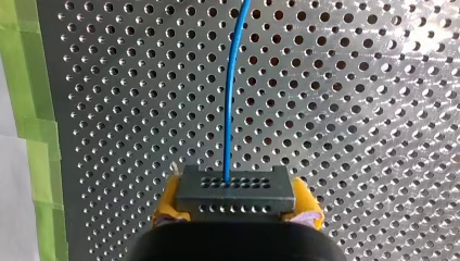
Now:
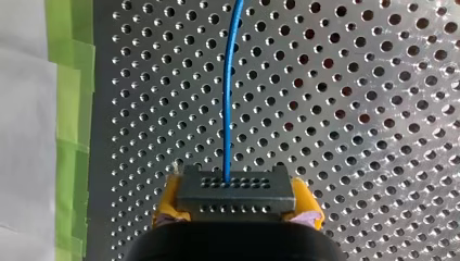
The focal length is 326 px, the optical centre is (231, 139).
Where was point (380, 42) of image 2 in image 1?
[286, 102]
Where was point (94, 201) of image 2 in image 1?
[73, 250]
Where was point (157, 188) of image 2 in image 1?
[127, 233]
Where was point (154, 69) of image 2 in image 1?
[110, 136]
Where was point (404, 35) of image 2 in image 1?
[303, 95]
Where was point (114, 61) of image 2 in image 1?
[75, 132]
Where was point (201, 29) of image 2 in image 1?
[144, 102]
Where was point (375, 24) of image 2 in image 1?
[280, 89]
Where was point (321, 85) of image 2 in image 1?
[248, 137]
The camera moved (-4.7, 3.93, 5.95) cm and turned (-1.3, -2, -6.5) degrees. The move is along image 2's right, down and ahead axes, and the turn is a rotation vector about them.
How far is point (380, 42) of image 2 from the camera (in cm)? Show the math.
In image 1: (286, 102)
Lens distortion: small
Corrected for the turn = (286, 102) rotated by (1.3, 2, 6.5) degrees = (302, 101)
Shift in x = 302 − 380 = -78 px
Pixels from centre = 302 − 231 = 71 px
Depth = (focal length × move right − pixels from centre × move ahead) / shift = (326 × (-4.7) − 71 × 5.95) / (-78) = (-1532.2 − 422.45) / (-78) = -1954.65 / (-78) = 25.1 cm
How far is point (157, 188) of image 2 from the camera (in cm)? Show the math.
In image 1: (127, 233)
Lens distortion: small
Corrected for the turn = (127, 233) rotated by (1.3, 2, 6.5) degrees = (131, 213)
Shift in x = 131 − 157 = -26 px
Pixels from centre = 131 − 231 = -100 px
Depth = (focal length × move right − pixels from centre × move ahead) / shift = (326 × (-4.7) − (-100) × 5.95) / (-26) = (-1532.2 − (-595)) / (-26) = -937.2 / (-26) = 36.0 cm
